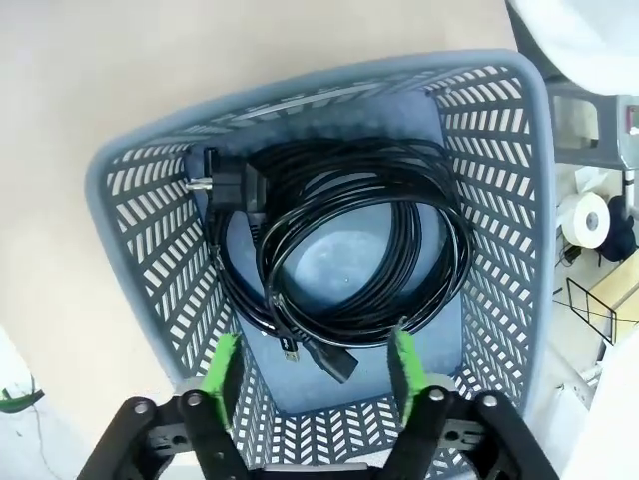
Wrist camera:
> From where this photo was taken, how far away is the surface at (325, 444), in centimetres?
31 centimetres
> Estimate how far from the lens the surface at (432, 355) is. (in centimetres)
34 centimetres
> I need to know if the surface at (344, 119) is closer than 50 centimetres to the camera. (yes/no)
yes
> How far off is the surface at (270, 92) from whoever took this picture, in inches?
5 inches
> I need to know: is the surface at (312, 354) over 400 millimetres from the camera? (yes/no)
no
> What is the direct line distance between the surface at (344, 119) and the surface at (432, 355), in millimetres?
235 millimetres
